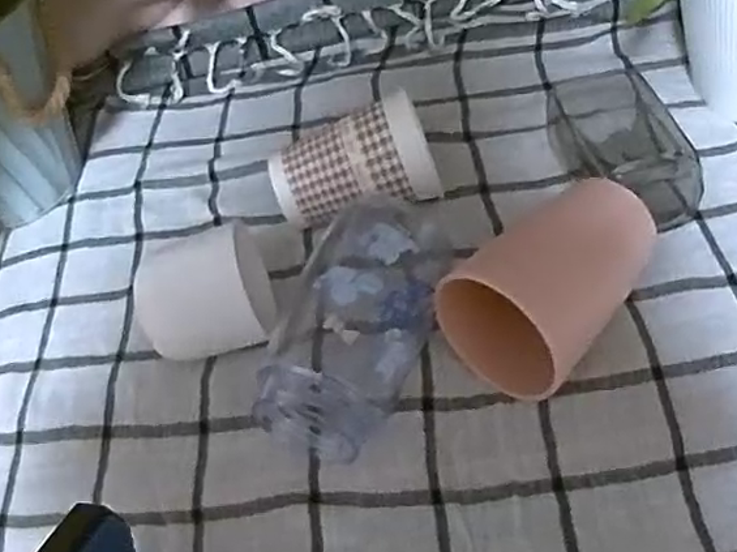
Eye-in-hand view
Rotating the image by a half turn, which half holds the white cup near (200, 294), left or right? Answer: right
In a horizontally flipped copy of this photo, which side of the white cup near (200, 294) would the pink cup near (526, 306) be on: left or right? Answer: left
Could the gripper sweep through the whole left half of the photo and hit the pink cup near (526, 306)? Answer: no
